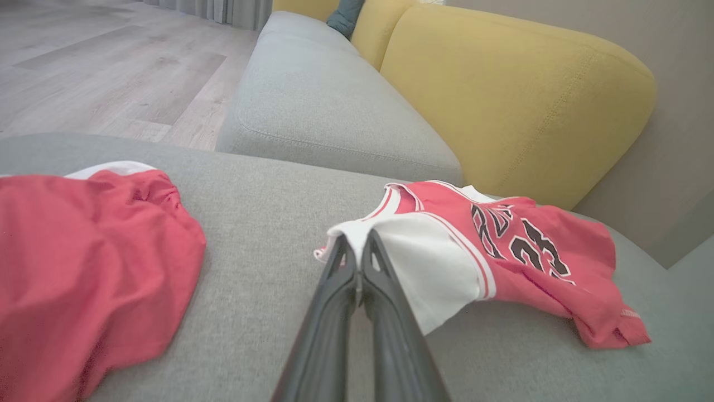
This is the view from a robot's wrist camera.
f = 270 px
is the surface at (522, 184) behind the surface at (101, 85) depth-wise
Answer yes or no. no
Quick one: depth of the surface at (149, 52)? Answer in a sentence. From the lens, the surface at (149, 52) is about 61.3 inches away.
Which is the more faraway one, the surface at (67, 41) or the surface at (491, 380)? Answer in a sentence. Of the surface at (67, 41) and the surface at (491, 380), the one with the larger depth is the surface at (67, 41).
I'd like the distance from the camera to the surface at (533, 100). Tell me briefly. The surface at (533, 100) sits 22.1 inches from the camera.
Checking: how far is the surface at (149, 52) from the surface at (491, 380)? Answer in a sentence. Measured in 3D, the distance from the surface at (149, 52) to the surface at (491, 380) is 86.1 inches.
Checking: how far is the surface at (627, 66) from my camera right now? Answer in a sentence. The distance from the camera to the surface at (627, 66) is 19.8 inches.
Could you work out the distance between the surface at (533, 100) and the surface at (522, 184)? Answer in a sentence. The segment joining the surface at (533, 100) and the surface at (522, 184) has a length of 7.2 inches.
